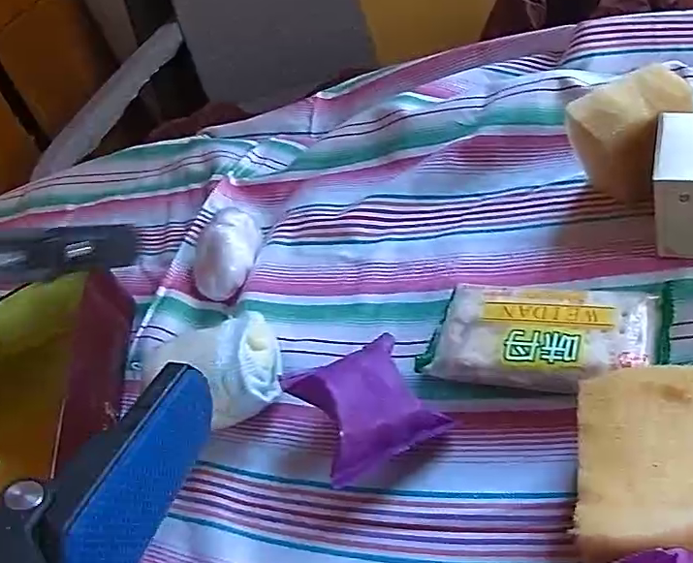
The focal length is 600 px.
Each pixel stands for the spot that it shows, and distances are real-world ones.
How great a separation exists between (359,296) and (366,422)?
4.01 inches

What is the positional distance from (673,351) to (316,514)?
16.9cm

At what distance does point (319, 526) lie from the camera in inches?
9.57

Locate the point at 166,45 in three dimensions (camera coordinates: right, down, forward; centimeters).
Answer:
(-34.8, -41.8, 100.8)

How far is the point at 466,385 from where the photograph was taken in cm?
26.2

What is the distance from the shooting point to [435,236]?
1.086 feet

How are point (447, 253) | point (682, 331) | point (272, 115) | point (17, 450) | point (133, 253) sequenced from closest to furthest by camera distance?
point (682, 331)
point (133, 253)
point (447, 253)
point (17, 450)
point (272, 115)

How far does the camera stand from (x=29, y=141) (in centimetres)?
124.4

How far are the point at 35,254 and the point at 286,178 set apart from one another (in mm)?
257

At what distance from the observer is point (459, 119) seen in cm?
36.9

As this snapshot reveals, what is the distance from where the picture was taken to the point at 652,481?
158 mm

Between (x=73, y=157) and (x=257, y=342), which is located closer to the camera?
(x=257, y=342)

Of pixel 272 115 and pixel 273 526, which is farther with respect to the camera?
pixel 272 115

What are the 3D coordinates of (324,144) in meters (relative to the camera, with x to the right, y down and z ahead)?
(-0.017, -0.098, 0.424)

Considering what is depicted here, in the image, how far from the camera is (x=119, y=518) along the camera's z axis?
8.7 centimetres

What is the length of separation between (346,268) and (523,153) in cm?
12.6

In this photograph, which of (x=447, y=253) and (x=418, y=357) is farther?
(x=447, y=253)

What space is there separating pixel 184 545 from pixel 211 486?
3.3 centimetres

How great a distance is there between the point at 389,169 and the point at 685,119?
0.632ft

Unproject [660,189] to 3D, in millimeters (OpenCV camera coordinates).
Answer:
(135, -37, 230)

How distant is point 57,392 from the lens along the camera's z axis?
1.257ft

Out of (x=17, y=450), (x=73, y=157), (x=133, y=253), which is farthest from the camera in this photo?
(x=73, y=157)

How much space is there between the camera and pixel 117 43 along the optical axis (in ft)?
4.736
